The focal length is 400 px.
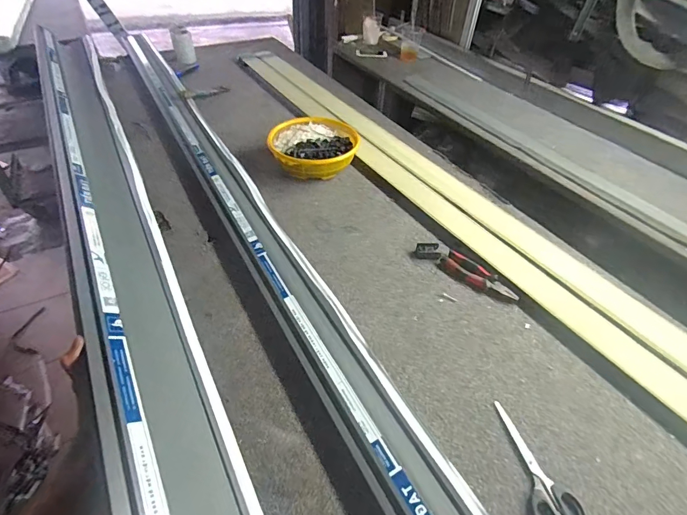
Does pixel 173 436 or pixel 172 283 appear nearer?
pixel 173 436

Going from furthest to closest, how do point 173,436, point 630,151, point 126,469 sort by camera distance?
point 630,151
point 173,436
point 126,469

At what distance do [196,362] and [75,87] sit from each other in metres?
1.109

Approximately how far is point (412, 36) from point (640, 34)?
1016 millimetres

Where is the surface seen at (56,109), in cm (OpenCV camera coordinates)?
(-73.4, -38.0, 102.1)

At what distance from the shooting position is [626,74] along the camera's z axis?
4.605 feet

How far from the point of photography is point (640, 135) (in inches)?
57.72

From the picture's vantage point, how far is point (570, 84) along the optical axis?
5.194 feet

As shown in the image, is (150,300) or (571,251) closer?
(150,300)

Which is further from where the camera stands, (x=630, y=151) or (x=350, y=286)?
(x=630, y=151)

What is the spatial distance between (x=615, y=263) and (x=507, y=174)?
0.584 meters

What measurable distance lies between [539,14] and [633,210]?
87.0 cm

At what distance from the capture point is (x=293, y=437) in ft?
1.850

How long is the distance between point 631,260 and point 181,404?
5.247 feet

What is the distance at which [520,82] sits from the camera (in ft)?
5.724

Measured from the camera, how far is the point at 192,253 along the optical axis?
32.95 inches

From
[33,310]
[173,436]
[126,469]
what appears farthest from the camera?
[33,310]

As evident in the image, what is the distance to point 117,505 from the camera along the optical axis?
1.149 ft

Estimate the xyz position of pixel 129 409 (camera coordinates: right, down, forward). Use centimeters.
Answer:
(-22.9, 16.3, 42.7)

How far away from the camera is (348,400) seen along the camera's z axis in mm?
583

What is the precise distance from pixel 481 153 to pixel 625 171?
0.566 meters

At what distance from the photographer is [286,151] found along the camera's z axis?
1042 millimetres

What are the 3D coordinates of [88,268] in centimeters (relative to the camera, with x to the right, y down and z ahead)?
(-37.2, 1.5, 58.2)
